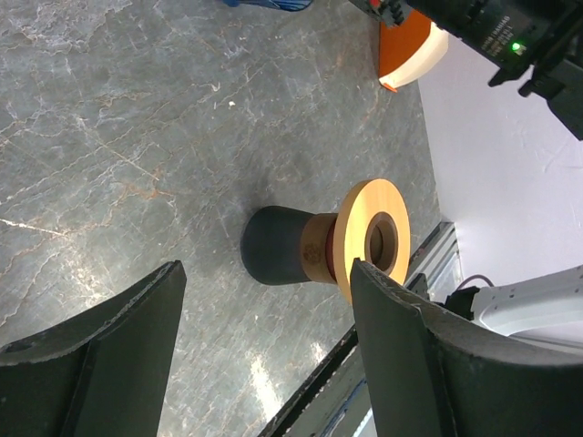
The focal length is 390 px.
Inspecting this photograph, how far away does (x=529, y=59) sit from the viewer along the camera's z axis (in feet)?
1.036

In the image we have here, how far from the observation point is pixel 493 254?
0.895m

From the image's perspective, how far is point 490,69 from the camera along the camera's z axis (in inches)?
29.25

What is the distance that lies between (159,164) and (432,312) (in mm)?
304

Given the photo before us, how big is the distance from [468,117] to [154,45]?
660mm

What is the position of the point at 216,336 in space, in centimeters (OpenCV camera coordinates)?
(-7.7, 12.0, 39.7)

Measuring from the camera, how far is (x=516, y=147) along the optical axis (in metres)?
0.775

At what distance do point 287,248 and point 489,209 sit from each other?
0.633m

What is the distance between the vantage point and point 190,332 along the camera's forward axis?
0.372 m

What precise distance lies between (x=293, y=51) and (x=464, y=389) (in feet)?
1.606

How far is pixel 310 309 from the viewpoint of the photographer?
51.5 cm

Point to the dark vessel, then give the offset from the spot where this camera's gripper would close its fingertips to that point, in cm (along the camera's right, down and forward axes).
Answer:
(274, 245), offset (-0.8, 0.8, 25.2)

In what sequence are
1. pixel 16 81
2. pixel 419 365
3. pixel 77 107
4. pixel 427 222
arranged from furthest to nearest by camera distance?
pixel 427 222, pixel 77 107, pixel 16 81, pixel 419 365

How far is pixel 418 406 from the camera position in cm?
8.4

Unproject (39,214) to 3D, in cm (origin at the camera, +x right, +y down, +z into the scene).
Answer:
(-18.2, -0.3, 27.3)

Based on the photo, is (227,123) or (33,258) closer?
(33,258)

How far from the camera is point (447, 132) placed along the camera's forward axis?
836 mm

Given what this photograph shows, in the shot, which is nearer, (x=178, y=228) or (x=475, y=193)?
(x=178, y=228)
